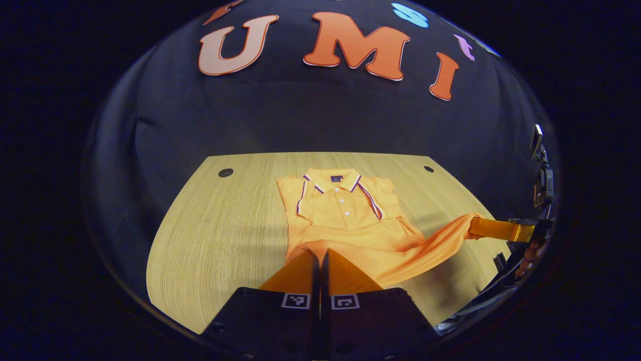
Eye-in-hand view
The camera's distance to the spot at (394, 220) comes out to 32.0 cm.
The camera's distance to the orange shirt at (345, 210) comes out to 34.7 cm.
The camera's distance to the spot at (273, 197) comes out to 38.7 cm.
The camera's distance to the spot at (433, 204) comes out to 38.6 cm.
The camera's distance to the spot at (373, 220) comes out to 32.3 cm.
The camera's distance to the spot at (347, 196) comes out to 38.6 cm.
